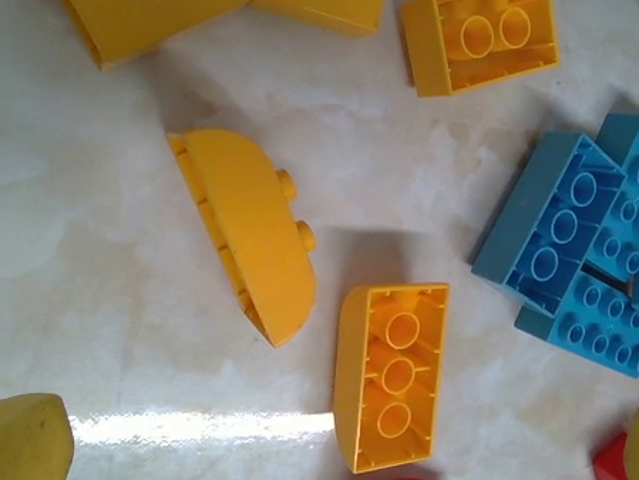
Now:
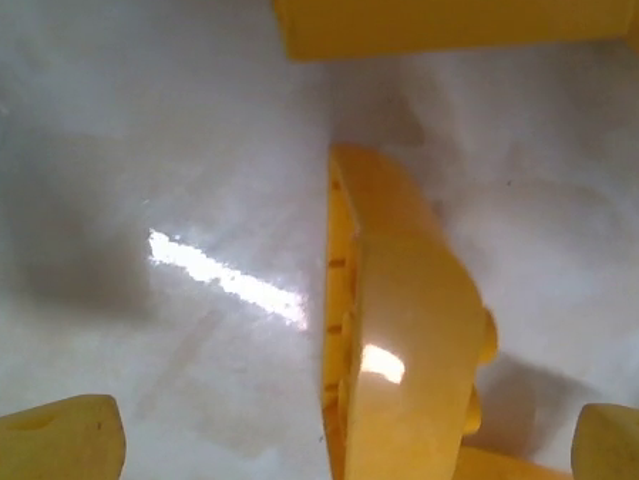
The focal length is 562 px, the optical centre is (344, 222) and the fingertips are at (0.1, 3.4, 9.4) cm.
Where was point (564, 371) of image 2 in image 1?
[387, 226]
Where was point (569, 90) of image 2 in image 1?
[279, 53]
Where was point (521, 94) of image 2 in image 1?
[255, 65]
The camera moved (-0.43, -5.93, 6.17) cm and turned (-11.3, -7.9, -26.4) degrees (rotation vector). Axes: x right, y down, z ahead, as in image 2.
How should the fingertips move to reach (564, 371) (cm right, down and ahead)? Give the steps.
Match in image 1: (387, 226)
Lens distortion: small
Corrected for the turn = (387, 226) rotated by (11.3, 7.9, 26.4) degrees = (484, 154)
Disparity in y = 154 − 371 = -217 px
Pixels from centre = 154 − 222 = -68 px
Depth = (focal length × move down − pixels from centre × move ahead) / disparity = (562 × (-5.93) − (-68) × 6.17) / (-217) = (-3332.66 − (-419.56)) / (-217) = -2913.1 / (-217) = 13.4 cm
Right of the camera = (x − centre x) × depth / focal length = (564 − 344) × 13.4 / 562 = 5.2 cm
Down from the camera = (y − centre y) × depth / focal length = (371 − 222) × 13.4 / 562 = 3.6 cm
Offset = (right, down, depth) − fingertips = (5.2, 3.6, 13.4) − (0.1, 3.4, 9.4) = (5.1, 0.2, 4.0) cm
If I closed now, would that point be between the fingertips? no
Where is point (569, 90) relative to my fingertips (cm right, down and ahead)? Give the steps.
Match in image 1: (279, 53)
Lens distortion: small
Corrected for the turn = (279, 53) rotated by (11.3, 7.9, 26.4) degrees = (468, -69)
Disparity in y = -69 − 90 = -159 px
Pixels from centre = -69 − 222 = -291 px
Depth = (focal length × move down − pixels from centre × move ahead) / disparity = (562 × (-5.93) − (-291) × 6.17) / (-159) = (-3332.66 − (-1795.47)) / (-159) = -1537.19 / (-159) = 9.7 cm
Right of the camera = (x − centre x) × depth / focal length = (569 − 344) × 9.7 / 562 = 3.9 cm
Down from the camera = (y − centre y) × depth / focal length = (90 − 222) × 9.7 / 562 = -2.3 cm
Offset = (right, down, depth) − fingertips = (3.9, -2.3, 9.7) − (0.1, 3.4, 9.4) = (3.8, -5.7, 0.3) cm
If I closed now, would that point be between the fingertips? no
